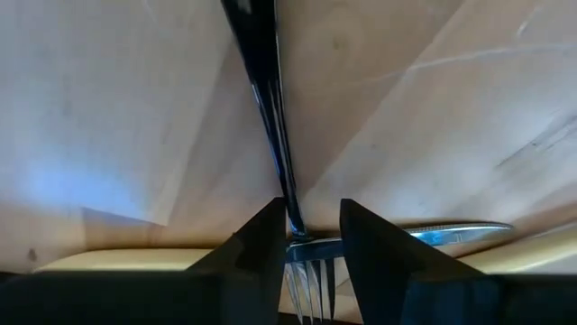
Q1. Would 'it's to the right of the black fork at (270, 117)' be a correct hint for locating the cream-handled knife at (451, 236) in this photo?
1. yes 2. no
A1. 1.

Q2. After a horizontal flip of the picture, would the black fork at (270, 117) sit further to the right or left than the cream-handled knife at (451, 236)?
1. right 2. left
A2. 1.

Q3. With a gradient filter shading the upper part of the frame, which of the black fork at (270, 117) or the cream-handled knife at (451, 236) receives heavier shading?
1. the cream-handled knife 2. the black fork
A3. 2.

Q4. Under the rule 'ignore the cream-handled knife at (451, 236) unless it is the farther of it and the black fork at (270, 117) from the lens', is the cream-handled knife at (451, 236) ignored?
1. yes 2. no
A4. 2.

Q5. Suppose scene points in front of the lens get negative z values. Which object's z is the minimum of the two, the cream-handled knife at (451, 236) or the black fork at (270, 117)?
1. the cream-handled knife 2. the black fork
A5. 1.

